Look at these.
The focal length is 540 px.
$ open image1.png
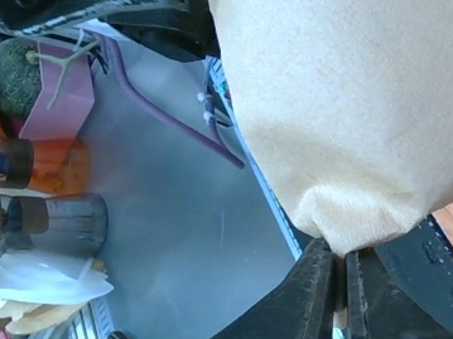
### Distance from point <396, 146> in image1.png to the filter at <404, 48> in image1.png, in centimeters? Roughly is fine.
2 centimeters

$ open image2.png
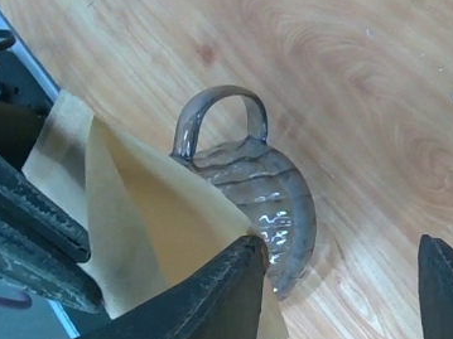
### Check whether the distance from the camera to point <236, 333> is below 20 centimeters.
yes

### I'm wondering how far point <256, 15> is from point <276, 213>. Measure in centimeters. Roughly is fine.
15 centimeters

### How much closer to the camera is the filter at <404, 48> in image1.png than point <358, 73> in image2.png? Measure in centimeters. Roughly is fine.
22 centimeters

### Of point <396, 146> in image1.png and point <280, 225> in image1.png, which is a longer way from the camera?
point <280, 225> in image1.png

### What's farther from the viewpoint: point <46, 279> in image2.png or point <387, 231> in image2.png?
point <387, 231> in image2.png

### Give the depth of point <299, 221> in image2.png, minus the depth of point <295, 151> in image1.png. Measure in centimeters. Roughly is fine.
18 centimeters

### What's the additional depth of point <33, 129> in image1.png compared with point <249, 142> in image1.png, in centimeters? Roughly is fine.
69 centimeters

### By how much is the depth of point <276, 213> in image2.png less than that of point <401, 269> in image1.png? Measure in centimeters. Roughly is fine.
7 centimeters

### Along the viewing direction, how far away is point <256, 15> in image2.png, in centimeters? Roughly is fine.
38 centimeters

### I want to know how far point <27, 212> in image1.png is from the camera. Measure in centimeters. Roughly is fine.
74 centimeters

